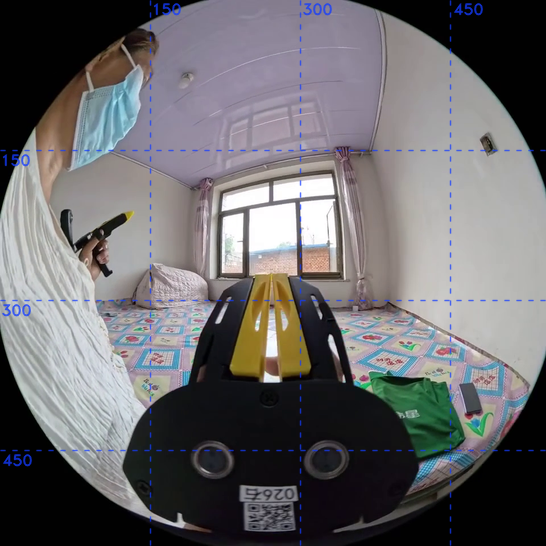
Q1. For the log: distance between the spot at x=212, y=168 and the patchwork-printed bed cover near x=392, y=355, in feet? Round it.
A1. 11

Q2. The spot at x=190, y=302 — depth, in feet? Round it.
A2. 8

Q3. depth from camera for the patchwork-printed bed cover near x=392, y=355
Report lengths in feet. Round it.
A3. 2

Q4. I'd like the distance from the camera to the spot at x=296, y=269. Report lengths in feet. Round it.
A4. 8

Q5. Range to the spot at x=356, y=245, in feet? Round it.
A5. 6

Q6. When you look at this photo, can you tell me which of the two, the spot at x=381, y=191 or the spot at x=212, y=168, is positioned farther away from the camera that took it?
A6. spot at x=212, y=168

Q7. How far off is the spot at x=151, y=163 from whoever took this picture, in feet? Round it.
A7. 6

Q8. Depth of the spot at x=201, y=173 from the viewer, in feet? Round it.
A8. 8

